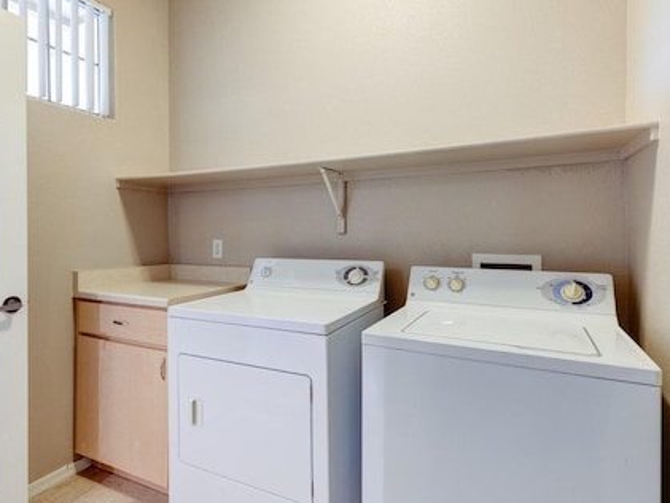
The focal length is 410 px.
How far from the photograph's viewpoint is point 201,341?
1460 millimetres

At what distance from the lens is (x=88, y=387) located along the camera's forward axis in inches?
75.4

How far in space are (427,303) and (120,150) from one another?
1.80m

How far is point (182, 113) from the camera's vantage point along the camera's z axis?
2.44 m

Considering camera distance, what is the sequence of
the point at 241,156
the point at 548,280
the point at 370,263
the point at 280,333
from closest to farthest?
the point at 280,333 → the point at 548,280 → the point at 370,263 → the point at 241,156

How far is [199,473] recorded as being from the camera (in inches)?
58.5

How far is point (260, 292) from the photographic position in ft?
6.62

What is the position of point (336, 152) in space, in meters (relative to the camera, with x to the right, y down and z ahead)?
(0.00, -0.50, 2.07)

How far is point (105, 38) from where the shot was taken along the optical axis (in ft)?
6.85

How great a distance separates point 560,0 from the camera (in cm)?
168

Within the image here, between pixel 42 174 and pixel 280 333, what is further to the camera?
pixel 42 174

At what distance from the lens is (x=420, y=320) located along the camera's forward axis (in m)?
1.43

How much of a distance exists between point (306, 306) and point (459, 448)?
0.74 meters

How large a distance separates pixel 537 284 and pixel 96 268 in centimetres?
203

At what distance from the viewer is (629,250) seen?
165 centimetres

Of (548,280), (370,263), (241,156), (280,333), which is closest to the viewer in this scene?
(280,333)

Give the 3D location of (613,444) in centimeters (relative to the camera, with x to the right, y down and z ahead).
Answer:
(60, 42, 99)

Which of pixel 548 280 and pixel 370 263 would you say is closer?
pixel 548 280

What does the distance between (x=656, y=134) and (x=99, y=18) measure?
8.23 feet

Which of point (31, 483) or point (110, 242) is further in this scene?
point (110, 242)

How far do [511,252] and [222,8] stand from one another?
2034mm

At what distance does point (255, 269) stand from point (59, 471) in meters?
1.33

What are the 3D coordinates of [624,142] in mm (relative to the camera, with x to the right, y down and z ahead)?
(997, -385, 1542)
